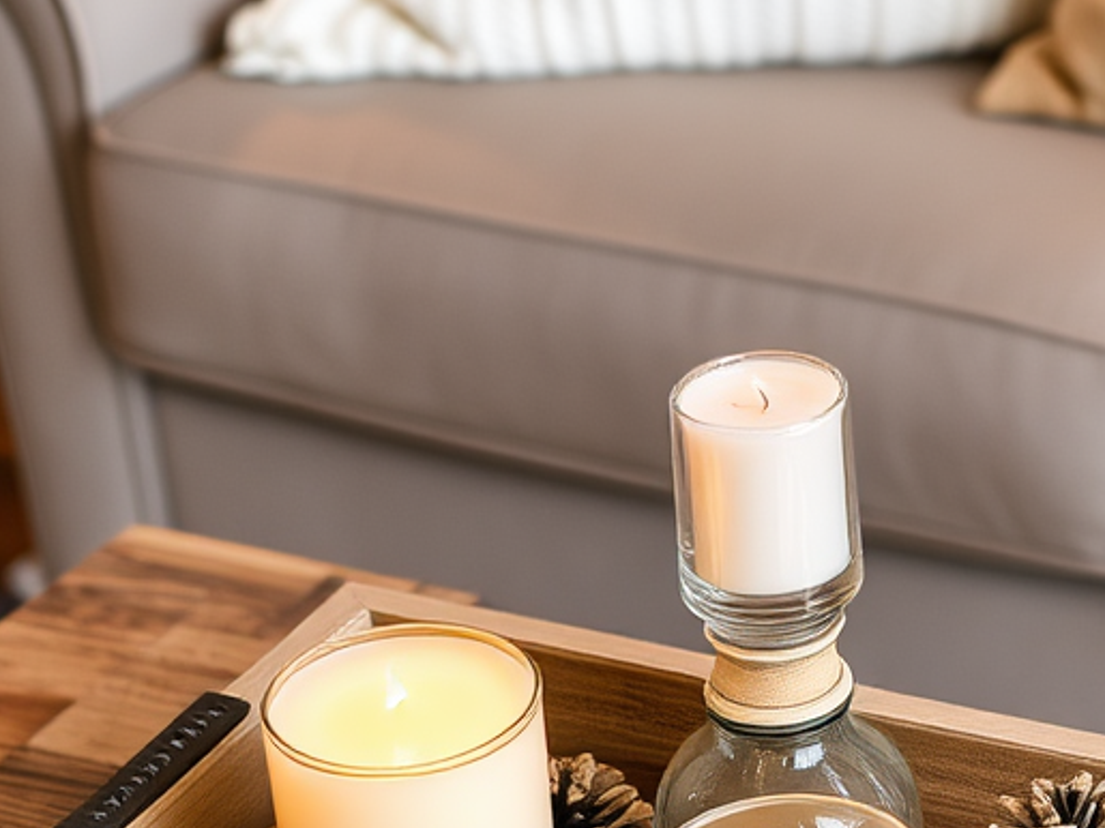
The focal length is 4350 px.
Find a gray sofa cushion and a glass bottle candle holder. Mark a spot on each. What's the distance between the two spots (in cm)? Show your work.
Gray sofa cushion: at (713, 254), depth ≈ 210.8 cm
Glass bottle candle holder: at (771, 590), depth ≈ 135.0 cm
Difference across the image ≈ 18.1 cm
Depth difference = 210.8 - 135.0 = 75.8 cm
Distance = √(difference across the image² + depth difference²) = √(18.1² + 75.8²) = 77.9 cm
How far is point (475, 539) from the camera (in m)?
2.27
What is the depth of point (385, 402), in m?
2.23
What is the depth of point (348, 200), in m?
2.19
